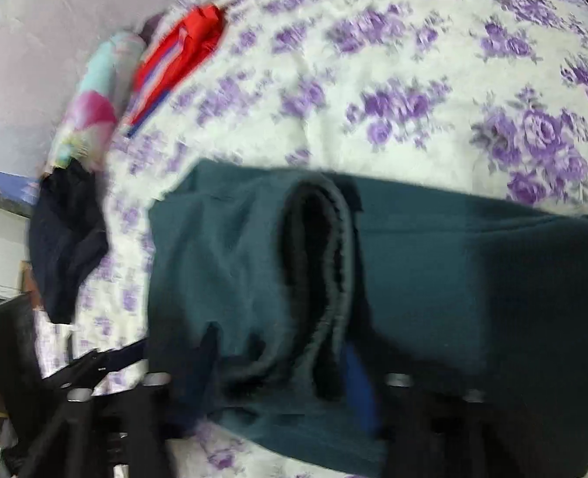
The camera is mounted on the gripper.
Estimate depth: the surface at (x=324, y=69). Answer in a sentence. In this image, the depth of the surface at (x=324, y=69) is roughly 17.2 centimeters.
From the camera, how far is the surface at (x=401, y=300)? Answer in a sentence. The surface at (x=401, y=300) appears at a camera distance of 11.0 centimeters.
Which sits in front relative to the camera, the surface at (x=199, y=303) or the surface at (x=419, y=167)? Answer in a sentence. Comparing the surface at (x=199, y=303) with the surface at (x=419, y=167), the nearer to the camera is the surface at (x=419, y=167).
Guess how far the surface at (x=69, y=111) is from the lens. Answer in a sentence. Seen from the camera, the surface at (x=69, y=111) lies at a depth of 38.8 centimeters.
Checking: how far is the surface at (x=271, y=48) from my camera right now? Answer in a sentence. The z-distance from the camera to the surface at (x=271, y=48) is 21.7 centimeters.
Estimate the true distance between the surface at (x=69, y=111) and the surface at (x=419, y=167). Answer in a sentence. Taking depth into account, the surface at (x=69, y=111) and the surface at (x=419, y=167) are 66.6 centimeters apart.
i need the depth for the surface at (x=417, y=49)
Answer in a sentence. The surface at (x=417, y=49) appears at a camera distance of 13.4 centimeters.
Compute the norm of the vector from the surface at (x=271, y=48) to the surface at (x=199, y=303). Answer in a sentence. The direct distance between the surface at (x=271, y=48) and the surface at (x=199, y=303) works out to 24.1 centimeters.
